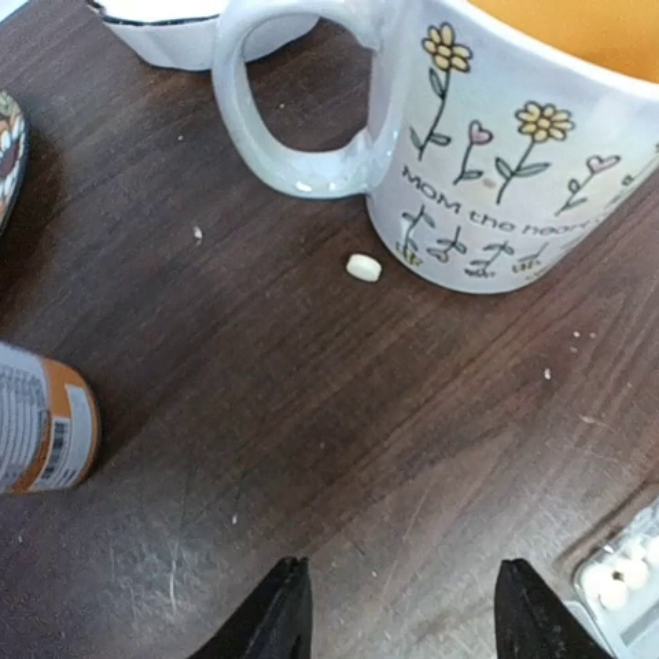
What's the sideways direction that gets the gripper in line with the pill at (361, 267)?
Answer:
Left
Would advancing the gripper 5 centimeters along its pointing direction carry the fingertips beyond the point level with the pill? Answer yes or no.
Answer:
No
